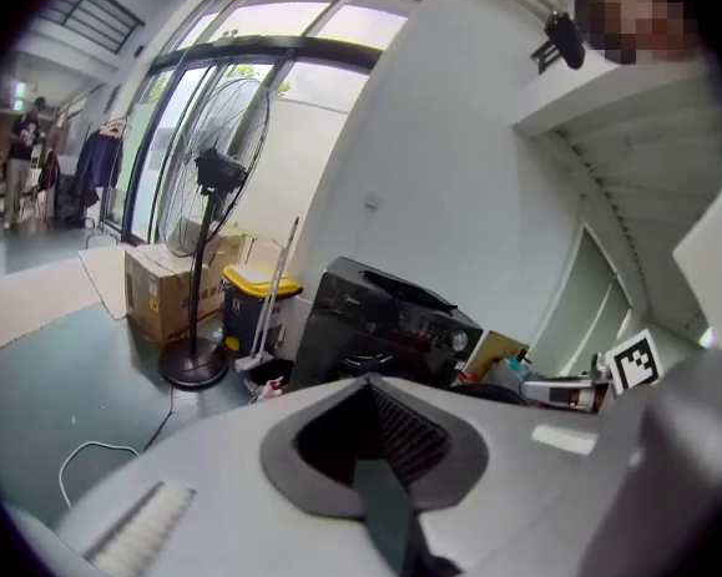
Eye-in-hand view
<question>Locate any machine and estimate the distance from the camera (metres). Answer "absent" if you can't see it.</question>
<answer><388, 325>, 0.551 meters</answer>
